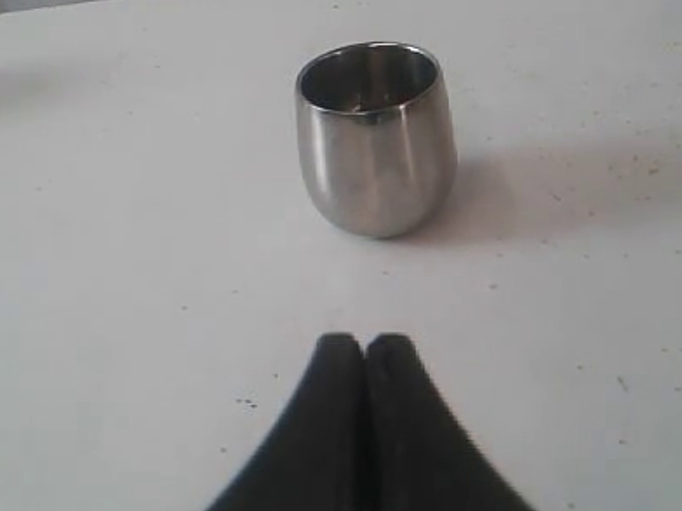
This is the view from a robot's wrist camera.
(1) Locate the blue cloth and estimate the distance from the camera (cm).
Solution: This image doesn't seem to have a blue cloth in it.
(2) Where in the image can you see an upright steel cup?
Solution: (376, 138)
